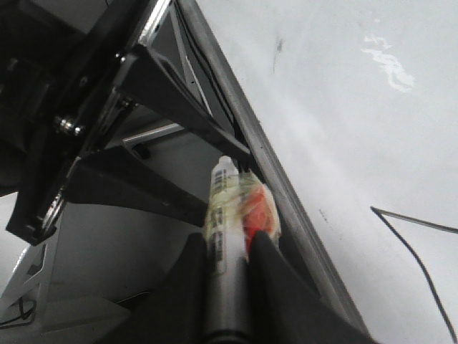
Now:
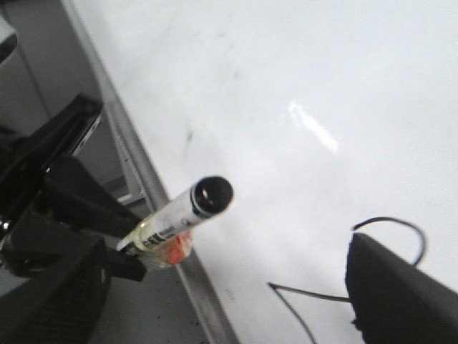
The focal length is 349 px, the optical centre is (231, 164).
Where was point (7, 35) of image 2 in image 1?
moved
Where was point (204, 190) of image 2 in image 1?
moved
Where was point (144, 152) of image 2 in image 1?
[226, 64]
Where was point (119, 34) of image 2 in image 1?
out of view
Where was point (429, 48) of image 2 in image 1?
out of view
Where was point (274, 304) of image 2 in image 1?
[377, 228]
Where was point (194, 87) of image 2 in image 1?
out of view
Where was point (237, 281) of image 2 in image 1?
[331, 202]
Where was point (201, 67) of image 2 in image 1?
out of view
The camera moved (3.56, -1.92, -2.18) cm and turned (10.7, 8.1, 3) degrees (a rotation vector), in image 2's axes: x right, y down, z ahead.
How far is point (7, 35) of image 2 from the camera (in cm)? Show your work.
In image 1: it moved, so can't triangulate
Depth ≈ 14.8 cm
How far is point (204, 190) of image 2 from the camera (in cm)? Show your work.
In image 1: it moved, so can't triangulate
Depth ≈ 12.9 cm
